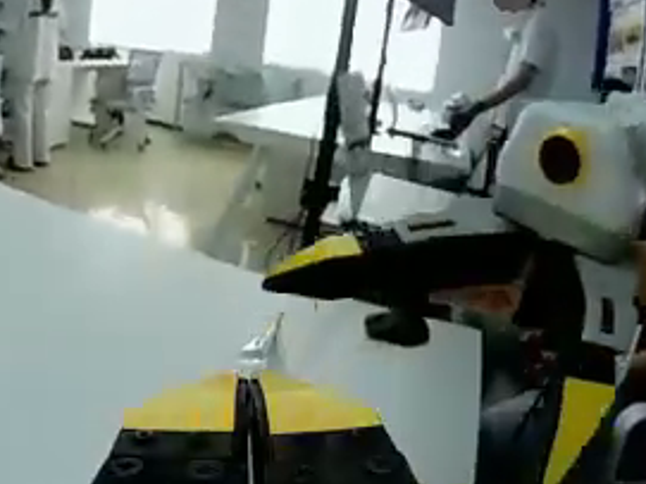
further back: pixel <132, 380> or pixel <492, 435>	Pixel <492, 435>
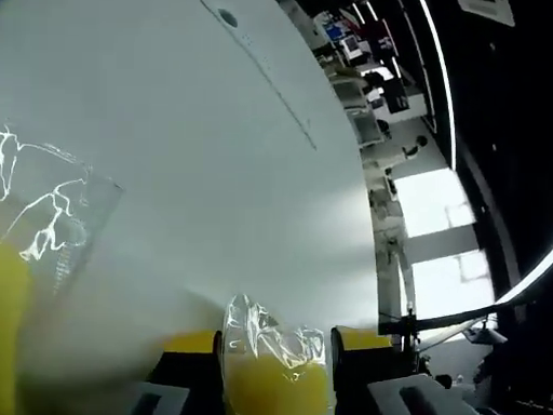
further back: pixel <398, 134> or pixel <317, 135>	Pixel <398, 134>
